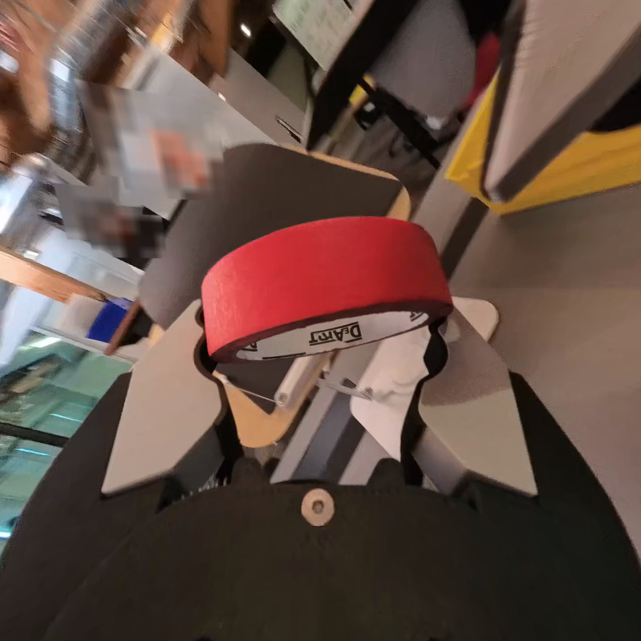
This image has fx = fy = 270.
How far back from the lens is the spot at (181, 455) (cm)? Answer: 6.1 centimeters
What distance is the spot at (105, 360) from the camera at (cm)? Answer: 418.8 centimeters
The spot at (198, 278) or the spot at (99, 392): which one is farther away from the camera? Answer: the spot at (99, 392)
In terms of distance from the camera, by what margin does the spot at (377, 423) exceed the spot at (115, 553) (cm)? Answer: 34.0 centimeters
